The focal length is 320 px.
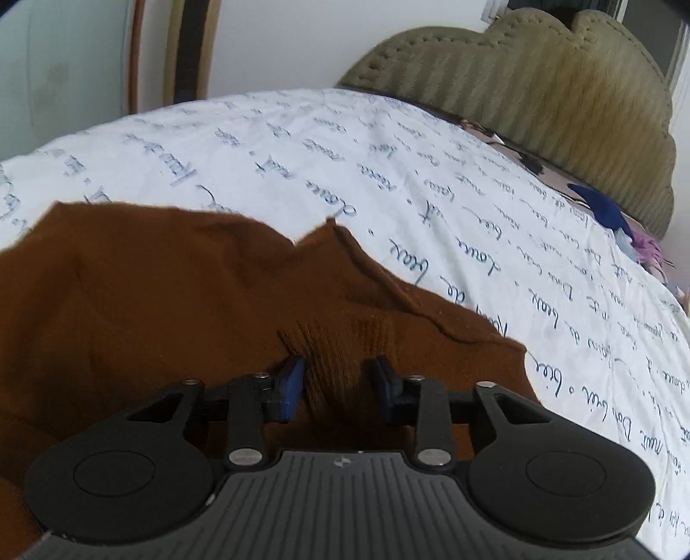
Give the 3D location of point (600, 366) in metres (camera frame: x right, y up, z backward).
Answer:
(0.175, -0.054, -0.162)

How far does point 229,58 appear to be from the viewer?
2.474 feet

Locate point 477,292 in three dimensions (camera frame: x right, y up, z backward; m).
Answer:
(0.070, -0.003, -0.157)

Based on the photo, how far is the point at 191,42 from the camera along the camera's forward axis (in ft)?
2.119

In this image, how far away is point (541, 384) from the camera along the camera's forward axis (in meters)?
0.133

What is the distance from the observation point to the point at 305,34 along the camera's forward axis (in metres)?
0.726

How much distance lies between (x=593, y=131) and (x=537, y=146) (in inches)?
12.76

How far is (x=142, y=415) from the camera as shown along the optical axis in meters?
0.065

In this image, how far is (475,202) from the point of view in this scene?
0.726ft

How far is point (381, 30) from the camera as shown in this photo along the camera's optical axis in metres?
0.728

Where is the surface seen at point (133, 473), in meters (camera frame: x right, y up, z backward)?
(-0.040, -0.036, -0.044)

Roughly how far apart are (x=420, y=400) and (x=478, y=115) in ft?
3.670

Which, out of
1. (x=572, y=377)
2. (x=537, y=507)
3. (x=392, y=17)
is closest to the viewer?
(x=537, y=507)

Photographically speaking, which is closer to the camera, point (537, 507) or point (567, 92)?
point (537, 507)

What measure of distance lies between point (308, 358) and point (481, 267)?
113 mm

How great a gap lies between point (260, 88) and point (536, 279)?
38.62 inches

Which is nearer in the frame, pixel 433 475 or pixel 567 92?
pixel 433 475

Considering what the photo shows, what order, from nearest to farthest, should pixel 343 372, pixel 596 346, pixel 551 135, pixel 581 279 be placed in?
pixel 343 372
pixel 596 346
pixel 581 279
pixel 551 135

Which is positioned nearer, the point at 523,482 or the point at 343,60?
the point at 523,482

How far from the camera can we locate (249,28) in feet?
2.262

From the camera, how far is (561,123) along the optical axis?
0.913 meters

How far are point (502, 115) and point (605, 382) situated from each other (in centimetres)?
107.2

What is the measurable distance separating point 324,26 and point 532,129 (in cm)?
81.5
